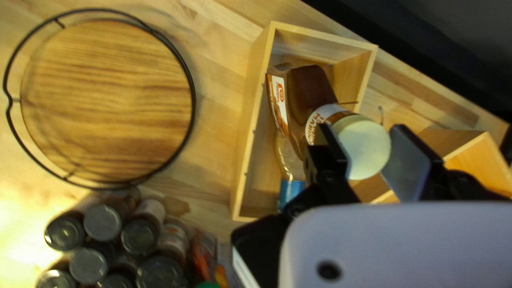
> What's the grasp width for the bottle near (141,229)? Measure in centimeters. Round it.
approximately 4 centimeters
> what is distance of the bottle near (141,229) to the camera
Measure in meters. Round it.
approximately 0.34 meters
